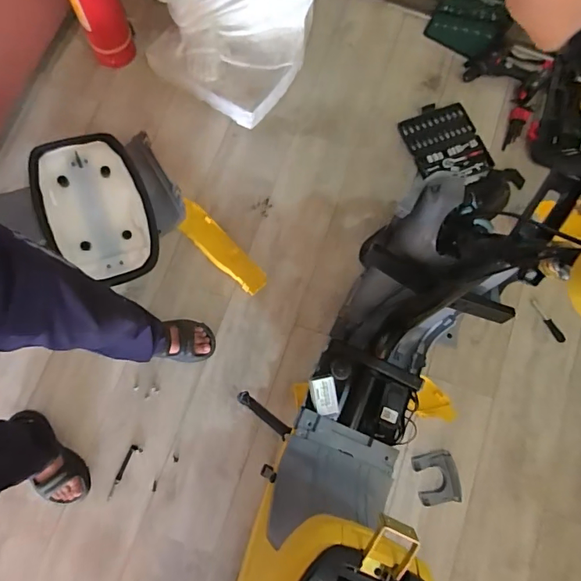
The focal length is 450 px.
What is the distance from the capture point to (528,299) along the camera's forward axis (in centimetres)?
133.1

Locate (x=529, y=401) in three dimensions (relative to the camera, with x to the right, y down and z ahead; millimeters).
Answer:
(664, 309, 1263)

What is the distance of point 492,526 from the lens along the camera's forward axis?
1.22 m

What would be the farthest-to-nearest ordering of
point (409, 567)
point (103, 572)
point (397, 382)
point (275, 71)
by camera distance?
point (275, 71)
point (103, 572)
point (397, 382)
point (409, 567)

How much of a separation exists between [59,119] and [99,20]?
1.045ft

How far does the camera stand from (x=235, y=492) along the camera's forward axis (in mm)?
1190

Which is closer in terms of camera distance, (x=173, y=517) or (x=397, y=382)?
(x=397, y=382)

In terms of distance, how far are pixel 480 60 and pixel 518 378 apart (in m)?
1.00

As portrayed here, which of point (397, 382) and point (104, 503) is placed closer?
point (397, 382)

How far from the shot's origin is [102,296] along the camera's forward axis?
799 millimetres

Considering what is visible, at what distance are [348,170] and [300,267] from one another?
1.149ft

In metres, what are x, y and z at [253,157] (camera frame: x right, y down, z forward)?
(-0.115, -0.408, 1.391)

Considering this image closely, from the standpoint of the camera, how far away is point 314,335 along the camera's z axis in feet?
4.19

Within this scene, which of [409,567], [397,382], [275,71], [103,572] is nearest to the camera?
[409,567]

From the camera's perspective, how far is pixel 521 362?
1.31 metres

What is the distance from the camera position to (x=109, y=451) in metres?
1.18

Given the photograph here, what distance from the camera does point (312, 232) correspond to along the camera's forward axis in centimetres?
133.6

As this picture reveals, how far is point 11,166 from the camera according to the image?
4.435 feet

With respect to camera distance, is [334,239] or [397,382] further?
[334,239]

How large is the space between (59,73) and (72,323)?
111.2 centimetres

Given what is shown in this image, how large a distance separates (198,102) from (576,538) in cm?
159.3

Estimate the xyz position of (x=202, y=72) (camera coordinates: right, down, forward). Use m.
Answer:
(-0.259, -0.639, 1.327)

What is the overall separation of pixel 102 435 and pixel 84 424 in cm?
5.9
